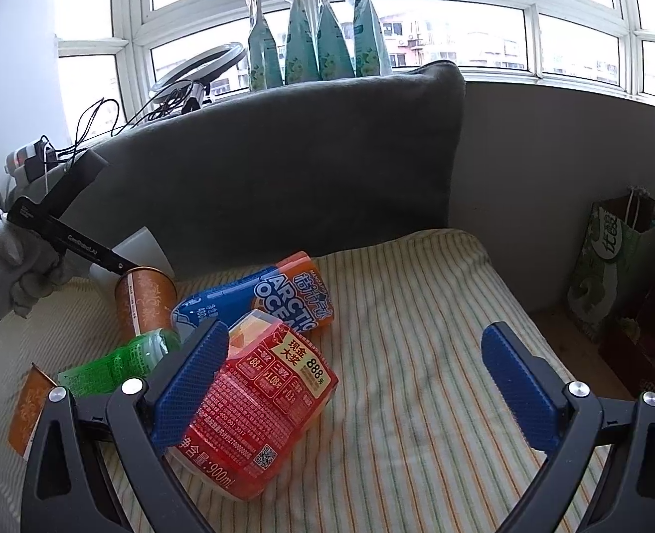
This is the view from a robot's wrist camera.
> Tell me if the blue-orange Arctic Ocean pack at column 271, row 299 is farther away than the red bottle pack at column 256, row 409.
Yes
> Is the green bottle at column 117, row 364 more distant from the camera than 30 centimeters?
No
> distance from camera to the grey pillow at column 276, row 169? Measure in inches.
Its depth is about 13.7 inches.
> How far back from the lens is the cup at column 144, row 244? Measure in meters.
I'd estimate 0.307 meters.
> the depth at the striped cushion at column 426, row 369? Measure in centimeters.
Around 20.9 centimeters.
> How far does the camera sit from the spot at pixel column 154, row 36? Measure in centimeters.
That's 78.5 centimeters.
